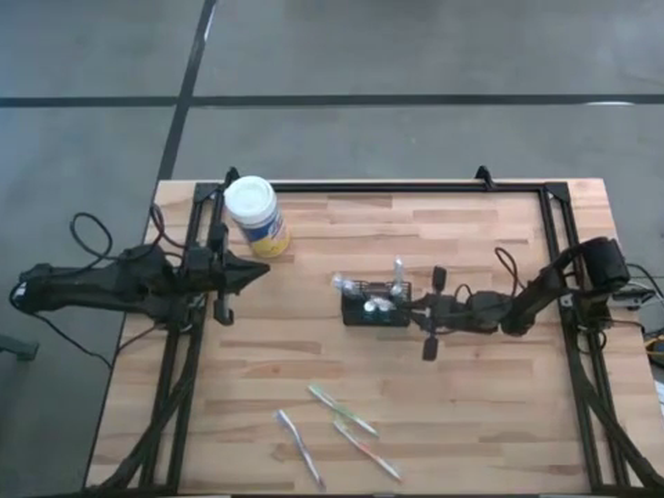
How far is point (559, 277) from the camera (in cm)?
73.3
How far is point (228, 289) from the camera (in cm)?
77.6
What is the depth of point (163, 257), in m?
0.716
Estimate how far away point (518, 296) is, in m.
0.845
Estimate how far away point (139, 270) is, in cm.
69.7
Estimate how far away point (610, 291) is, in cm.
69.3
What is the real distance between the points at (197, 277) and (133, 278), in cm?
11.9
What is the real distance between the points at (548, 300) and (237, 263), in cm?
55.9
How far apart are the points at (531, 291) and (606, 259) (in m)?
0.146
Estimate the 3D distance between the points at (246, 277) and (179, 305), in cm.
23.3
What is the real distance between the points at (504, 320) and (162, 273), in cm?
62.7
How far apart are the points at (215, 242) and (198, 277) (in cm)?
8.9
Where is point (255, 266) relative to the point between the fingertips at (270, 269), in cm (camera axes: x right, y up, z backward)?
-2.6, 0.5, 0.9
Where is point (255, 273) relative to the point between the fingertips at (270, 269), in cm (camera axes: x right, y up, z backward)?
-2.4, -0.7, 1.4
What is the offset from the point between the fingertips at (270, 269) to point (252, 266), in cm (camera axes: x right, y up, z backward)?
-3.0, 0.5, 1.0
